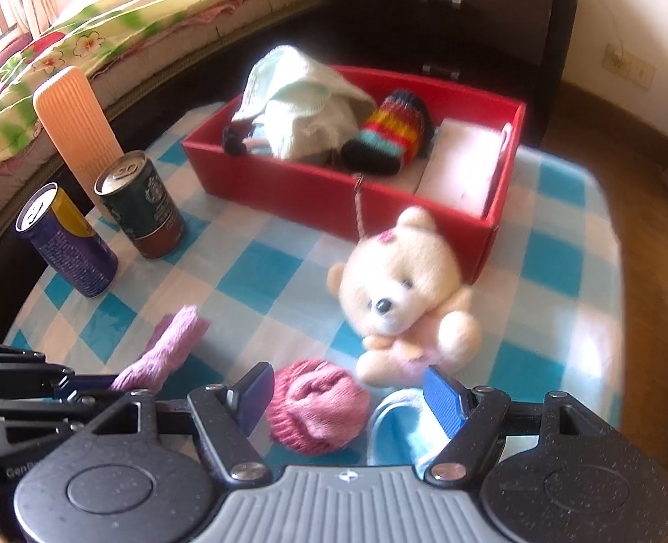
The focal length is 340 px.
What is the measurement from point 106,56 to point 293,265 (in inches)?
15.85

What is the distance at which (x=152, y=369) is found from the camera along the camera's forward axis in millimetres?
168

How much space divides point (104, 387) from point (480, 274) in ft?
0.89

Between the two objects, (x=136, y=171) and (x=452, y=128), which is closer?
(x=136, y=171)

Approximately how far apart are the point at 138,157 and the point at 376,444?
0.913 ft

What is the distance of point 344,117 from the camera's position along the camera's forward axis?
29.2 cm

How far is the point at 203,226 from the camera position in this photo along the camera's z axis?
0.31m

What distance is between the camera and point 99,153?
25.7 centimetres

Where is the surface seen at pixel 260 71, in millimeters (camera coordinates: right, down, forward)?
(-79, -210, 309)

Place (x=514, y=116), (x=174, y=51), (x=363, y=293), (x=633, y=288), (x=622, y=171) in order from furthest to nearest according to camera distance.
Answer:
1. (x=622, y=171)
2. (x=633, y=288)
3. (x=174, y=51)
4. (x=514, y=116)
5. (x=363, y=293)

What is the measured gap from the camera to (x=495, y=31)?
19.92 inches

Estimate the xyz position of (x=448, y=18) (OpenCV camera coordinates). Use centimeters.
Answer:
(22.9, -53.6, 54.1)

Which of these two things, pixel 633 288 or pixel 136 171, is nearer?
pixel 136 171

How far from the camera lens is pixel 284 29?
583mm

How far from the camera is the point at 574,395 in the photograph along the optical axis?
18.3 cm

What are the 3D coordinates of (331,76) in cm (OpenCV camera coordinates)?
(-0.4, -18.3, 28.4)

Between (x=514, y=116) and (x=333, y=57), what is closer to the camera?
(x=514, y=116)

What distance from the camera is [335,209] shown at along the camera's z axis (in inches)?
9.99

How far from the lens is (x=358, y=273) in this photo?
0.698 ft

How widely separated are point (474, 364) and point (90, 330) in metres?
0.33

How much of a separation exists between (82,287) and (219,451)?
0.974 ft

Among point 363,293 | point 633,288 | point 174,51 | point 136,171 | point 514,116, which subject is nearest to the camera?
point 363,293

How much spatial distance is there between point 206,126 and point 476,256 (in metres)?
0.27
